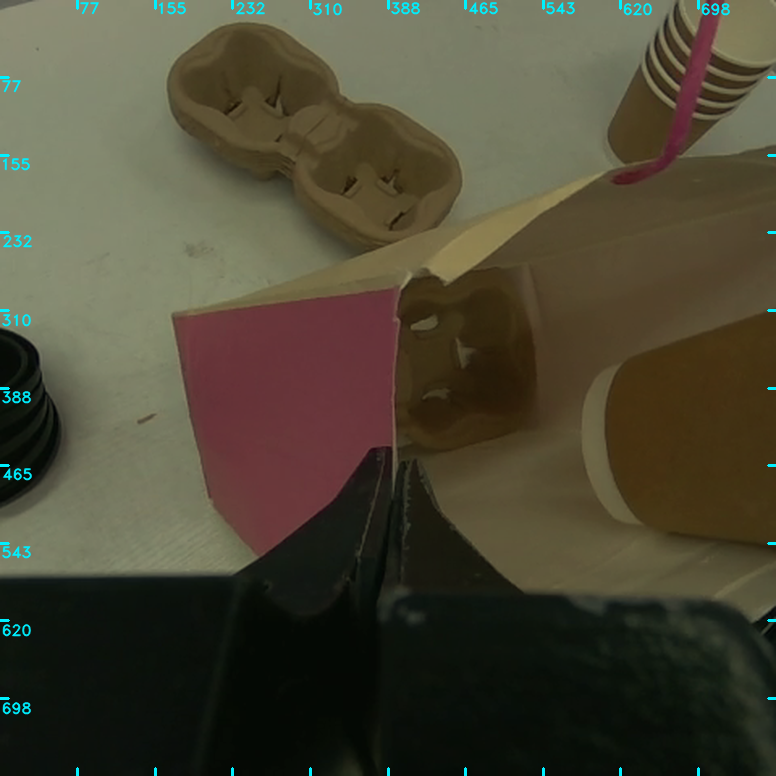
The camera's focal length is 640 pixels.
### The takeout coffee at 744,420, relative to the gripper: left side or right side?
Right for the takeout coffee at 744,420.

